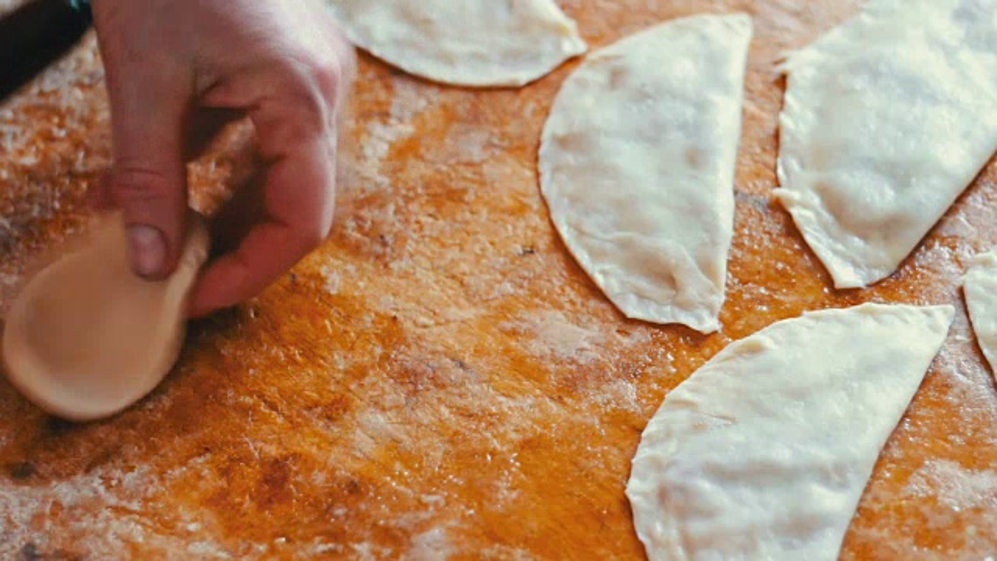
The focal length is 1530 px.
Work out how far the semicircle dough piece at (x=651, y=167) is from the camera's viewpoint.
Roughly 54.3 cm from the viewpoint.
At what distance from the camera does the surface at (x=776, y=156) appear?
Approximately 55.9 cm.
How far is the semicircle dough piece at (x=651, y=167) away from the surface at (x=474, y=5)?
Straight line: 10.8 cm.
